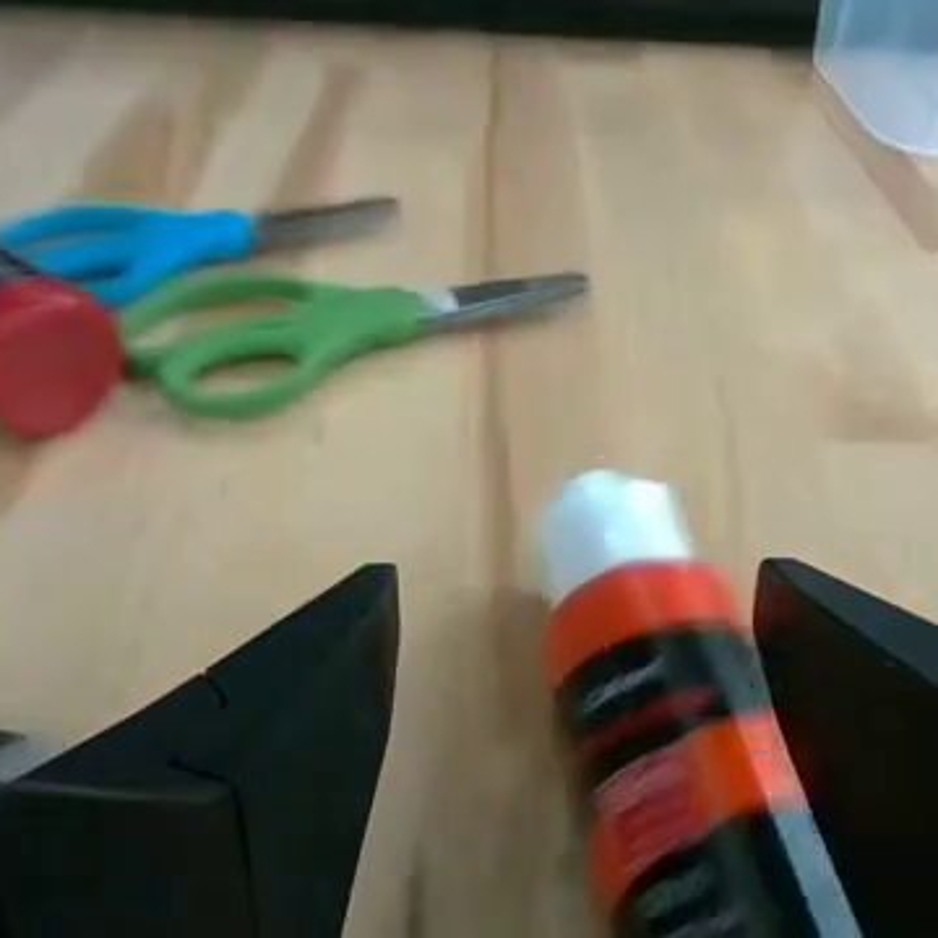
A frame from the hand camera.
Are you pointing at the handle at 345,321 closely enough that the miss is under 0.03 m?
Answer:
No.
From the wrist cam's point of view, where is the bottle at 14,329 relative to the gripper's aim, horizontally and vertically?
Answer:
Shift 0.113 m to the left and 0.020 m up.
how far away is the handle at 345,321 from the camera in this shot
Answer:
Around 0.217 m.
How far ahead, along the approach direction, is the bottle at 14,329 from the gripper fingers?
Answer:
Approximately 0.074 m.
